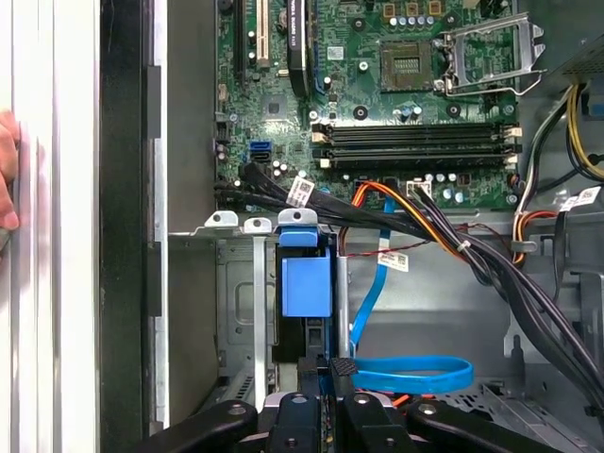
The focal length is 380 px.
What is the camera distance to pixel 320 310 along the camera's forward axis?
0.165 meters

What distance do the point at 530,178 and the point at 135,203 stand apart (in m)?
0.285

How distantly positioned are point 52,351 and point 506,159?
0.418 m

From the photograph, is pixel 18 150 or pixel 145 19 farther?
pixel 18 150

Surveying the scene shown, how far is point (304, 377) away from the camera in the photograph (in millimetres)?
141

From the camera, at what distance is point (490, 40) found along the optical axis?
30.0cm

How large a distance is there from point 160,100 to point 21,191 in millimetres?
268

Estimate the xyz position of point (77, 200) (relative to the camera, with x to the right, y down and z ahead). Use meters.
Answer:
(-0.203, -0.028, 0.340)

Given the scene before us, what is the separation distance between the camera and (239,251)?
1.064 ft

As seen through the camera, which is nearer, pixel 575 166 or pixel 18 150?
pixel 575 166

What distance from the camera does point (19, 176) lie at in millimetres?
343

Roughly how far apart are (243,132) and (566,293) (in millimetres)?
293

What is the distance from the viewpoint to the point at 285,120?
1.021 feet

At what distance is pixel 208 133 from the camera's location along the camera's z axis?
28.8 cm

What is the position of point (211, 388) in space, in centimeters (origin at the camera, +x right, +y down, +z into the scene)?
(-6.8, 12.2, 28.9)

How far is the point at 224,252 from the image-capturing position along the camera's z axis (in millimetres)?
325

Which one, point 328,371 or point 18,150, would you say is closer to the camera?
point 328,371

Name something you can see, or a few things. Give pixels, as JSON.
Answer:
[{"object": "blue data cable", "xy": [414, 373]}]
